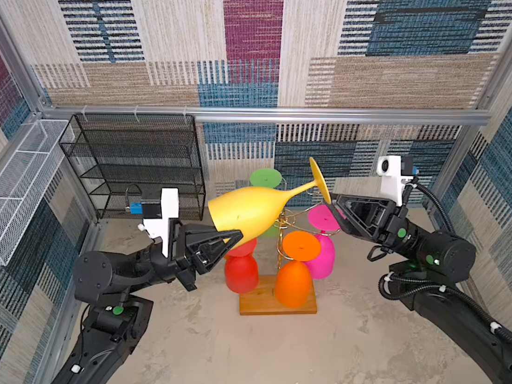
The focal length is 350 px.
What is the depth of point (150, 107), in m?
0.962
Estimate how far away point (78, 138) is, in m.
0.953
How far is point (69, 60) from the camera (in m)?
0.864
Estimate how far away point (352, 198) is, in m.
0.531
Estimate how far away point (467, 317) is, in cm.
51.5
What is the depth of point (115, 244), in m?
1.144
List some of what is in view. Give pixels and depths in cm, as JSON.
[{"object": "wooden rack base", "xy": [262, 300], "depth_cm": 99.3}, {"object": "black wire mesh shelf", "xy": [109, 157], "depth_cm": 109.9}]
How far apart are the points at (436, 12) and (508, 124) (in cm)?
33.6
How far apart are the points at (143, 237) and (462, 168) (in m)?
1.040
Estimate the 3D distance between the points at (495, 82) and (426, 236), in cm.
64.4
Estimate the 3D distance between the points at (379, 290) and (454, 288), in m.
0.114
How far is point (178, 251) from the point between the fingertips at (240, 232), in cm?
9.3
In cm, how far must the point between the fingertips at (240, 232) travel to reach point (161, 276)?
13.2
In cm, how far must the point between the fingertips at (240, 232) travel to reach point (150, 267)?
13.8
